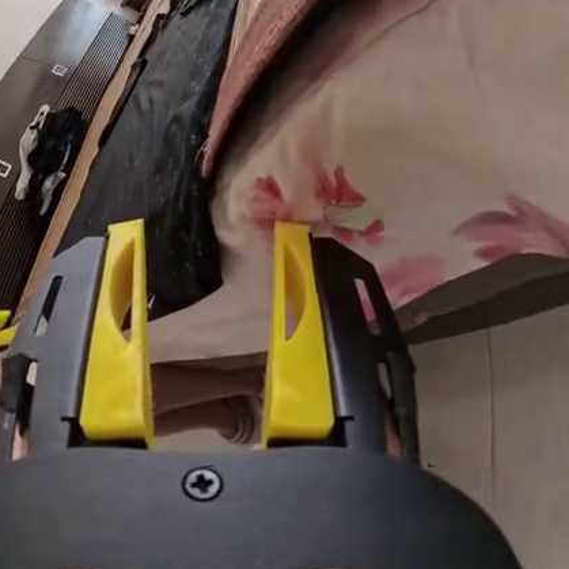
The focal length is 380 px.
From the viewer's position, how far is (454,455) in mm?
794

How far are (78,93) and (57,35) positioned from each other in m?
0.515

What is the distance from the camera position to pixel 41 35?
5.809 feet

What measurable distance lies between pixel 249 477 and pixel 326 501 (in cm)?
1.1

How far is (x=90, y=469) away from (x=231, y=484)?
0.020 metres

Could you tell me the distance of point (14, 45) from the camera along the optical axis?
1.650 meters

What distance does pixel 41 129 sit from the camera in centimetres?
130.0

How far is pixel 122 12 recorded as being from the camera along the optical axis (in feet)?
7.402

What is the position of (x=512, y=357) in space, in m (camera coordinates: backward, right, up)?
(-0.781, 0.500, -0.184)

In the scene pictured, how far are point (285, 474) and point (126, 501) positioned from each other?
0.072 feet

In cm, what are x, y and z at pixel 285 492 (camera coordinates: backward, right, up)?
(-5.1, 0.1, -2.9)

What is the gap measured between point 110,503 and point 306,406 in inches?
1.42

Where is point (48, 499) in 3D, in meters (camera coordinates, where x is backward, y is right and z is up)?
(-0.044, -0.031, -0.033)

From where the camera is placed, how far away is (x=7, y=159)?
5.249 feet

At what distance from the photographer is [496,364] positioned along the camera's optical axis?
31.86 inches

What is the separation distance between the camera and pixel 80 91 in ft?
6.273

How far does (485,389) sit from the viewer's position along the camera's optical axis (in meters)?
0.807
